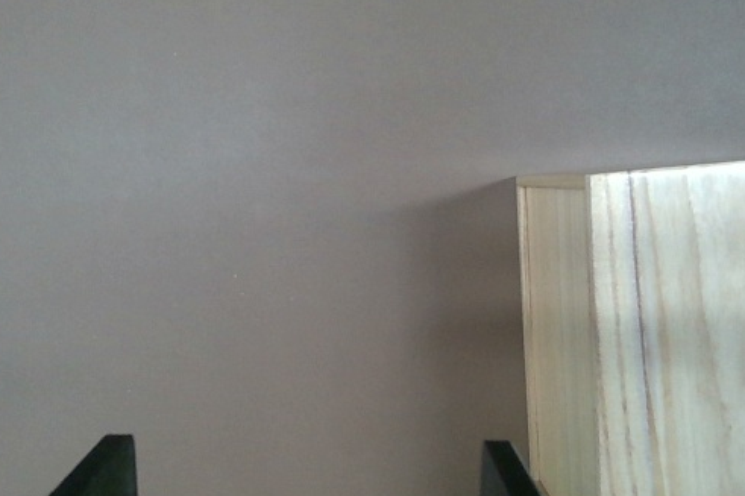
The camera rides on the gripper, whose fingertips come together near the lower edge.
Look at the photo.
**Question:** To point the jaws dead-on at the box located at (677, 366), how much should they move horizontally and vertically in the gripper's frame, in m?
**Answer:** right 0.252 metres / down 0.044 metres

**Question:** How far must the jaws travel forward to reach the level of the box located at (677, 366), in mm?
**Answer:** 259 millimetres

